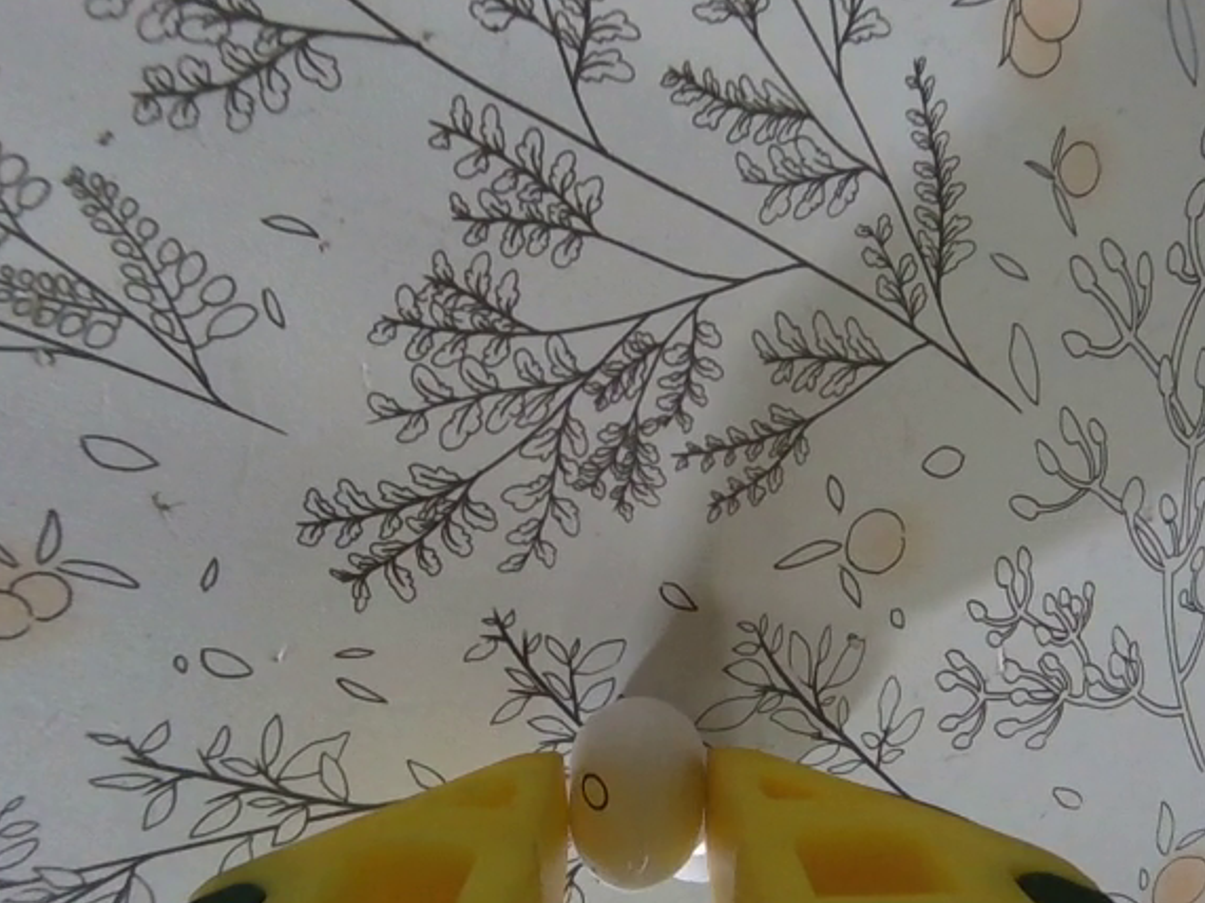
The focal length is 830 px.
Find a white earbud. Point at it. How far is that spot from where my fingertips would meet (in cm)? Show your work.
Where the fingertips would meet: at (639, 792), depth ~ 9.3 cm
White earbud: at (636, 792), depth ~ 8.7 cm
Forward = object depth - fingertip depth = 8.7 - 9.3 = -0.6 cm
Right of the fingertips ~ 0.0 cm
Down from the fingertips ~ -0.3 cm
Straight-line distance = sqrt(forward**2 + right**2 + down**2) = sqrt((-0.6)**2 + 0.0**2 + (-0.3)**2) = 0.7 cm
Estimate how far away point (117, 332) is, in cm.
7.6
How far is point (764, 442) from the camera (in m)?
0.10
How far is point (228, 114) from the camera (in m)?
0.08
